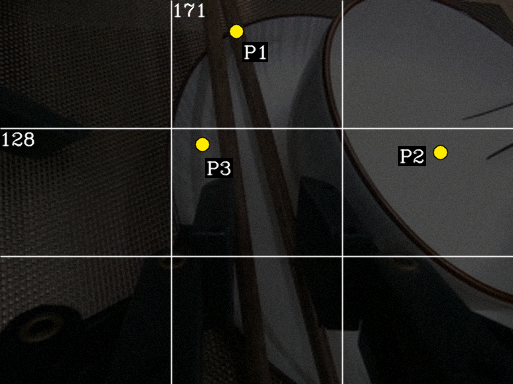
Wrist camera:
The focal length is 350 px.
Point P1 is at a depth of 13.9 cm.
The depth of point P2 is 14.3 cm.
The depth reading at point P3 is 14.2 cm.
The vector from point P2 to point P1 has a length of 9.4 cm.
